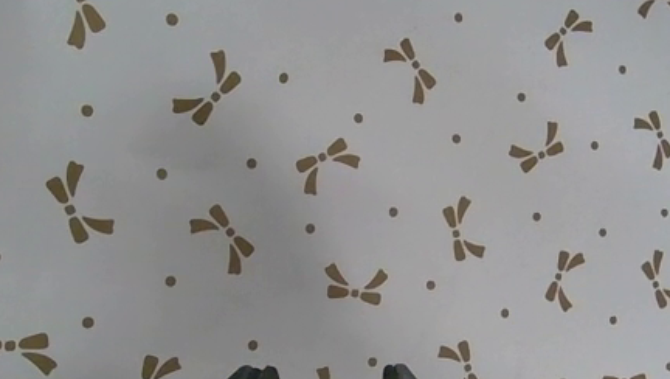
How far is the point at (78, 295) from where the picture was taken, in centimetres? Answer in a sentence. The estimated depth of the point at (78, 295) from the camera is 15 centimetres.
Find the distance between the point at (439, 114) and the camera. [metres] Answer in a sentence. From the lens, the point at (439, 114) is about 0.19 metres away.
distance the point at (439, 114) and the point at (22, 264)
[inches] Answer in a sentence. Measured in 3D, the distance from the point at (439, 114) to the point at (22, 264) is 4 inches.
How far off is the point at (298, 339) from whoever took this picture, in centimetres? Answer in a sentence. Looking through the camera, the point at (298, 339) is about 17 centimetres away.
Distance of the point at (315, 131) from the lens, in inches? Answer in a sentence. The point at (315, 131) is at a depth of 7 inches.
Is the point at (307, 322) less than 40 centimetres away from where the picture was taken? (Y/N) Y
